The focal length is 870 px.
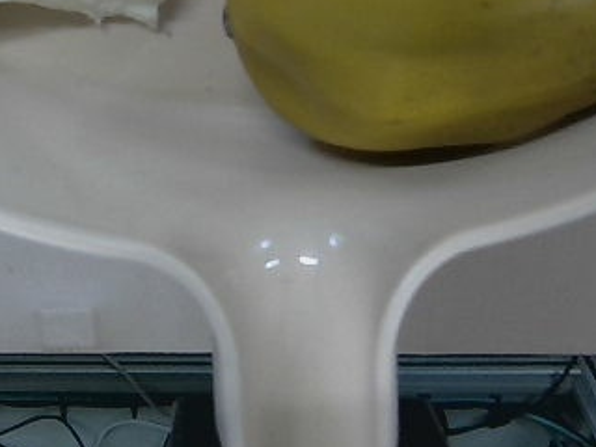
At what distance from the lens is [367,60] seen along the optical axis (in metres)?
0.158

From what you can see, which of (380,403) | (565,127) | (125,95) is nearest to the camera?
(380,403)

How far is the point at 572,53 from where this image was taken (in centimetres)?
15.2

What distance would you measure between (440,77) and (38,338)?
394 millimetres

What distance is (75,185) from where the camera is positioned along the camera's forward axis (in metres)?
0.170

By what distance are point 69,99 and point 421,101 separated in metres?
0.084

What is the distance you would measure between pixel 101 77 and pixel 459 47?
9.0 cm

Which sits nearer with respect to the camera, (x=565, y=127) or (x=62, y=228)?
(x=62, y=228)

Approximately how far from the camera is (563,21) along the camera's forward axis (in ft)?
0.487

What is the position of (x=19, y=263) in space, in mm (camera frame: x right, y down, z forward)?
(-152, 22, 469)

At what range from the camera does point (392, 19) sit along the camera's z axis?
0.152 metres

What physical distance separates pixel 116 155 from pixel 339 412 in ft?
0.254

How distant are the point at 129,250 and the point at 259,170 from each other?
0.139ft

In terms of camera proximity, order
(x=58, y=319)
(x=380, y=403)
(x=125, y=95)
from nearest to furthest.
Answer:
1. (x=380, y=403)
2. (x=125, y=95)
3. (x=58, y=319)

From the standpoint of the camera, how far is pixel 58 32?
199 mm

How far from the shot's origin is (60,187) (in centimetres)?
16.7

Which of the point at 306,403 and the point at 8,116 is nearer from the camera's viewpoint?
the point at 306,403

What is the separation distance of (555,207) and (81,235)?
0.269ft

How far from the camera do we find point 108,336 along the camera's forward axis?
498 millimetres

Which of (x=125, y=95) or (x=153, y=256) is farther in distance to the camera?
(x=125, y=95)

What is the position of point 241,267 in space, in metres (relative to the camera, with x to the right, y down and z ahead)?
(-0.010, 0.008, 0.156)

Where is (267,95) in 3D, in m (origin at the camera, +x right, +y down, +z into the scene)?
(-0.007, -0.028, 0.187)

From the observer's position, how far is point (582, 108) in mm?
167
